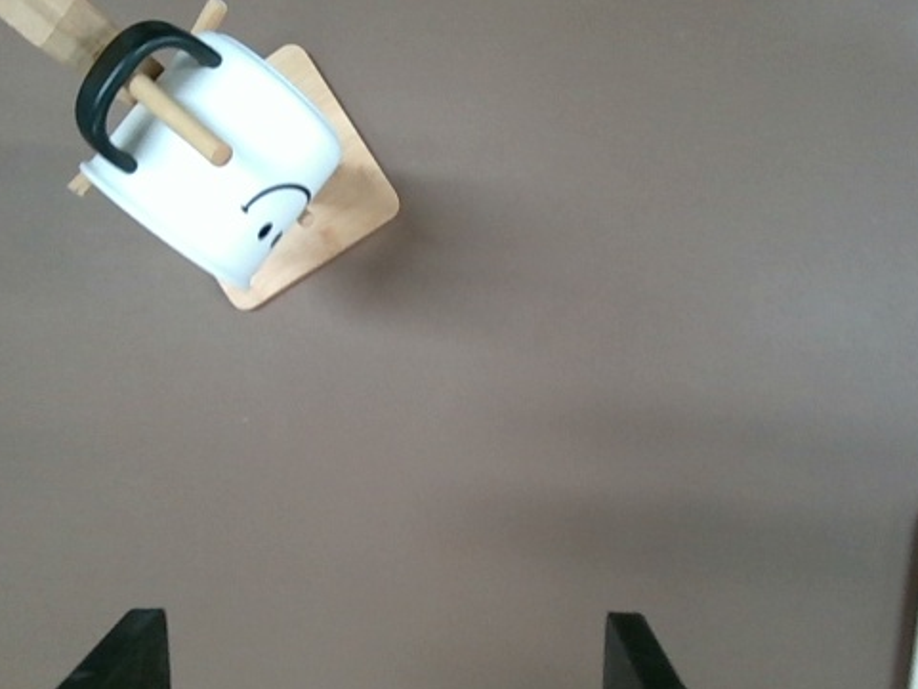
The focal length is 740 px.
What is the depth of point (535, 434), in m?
0.611
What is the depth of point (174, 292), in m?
0.618
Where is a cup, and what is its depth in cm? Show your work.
Pixel: (222, 216)
Opposite edges: (95, 61), (298, 214)
Span in pixels = sqrt((298 - 95)**2 + (214 - 61)**2) = 254 px
Physical span ~ 10.5 cm
Distance from the camera = focal length * physical span / span in pixels = 740 * 10.5 / 254 = 30.6 cm
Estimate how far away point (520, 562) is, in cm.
61.7
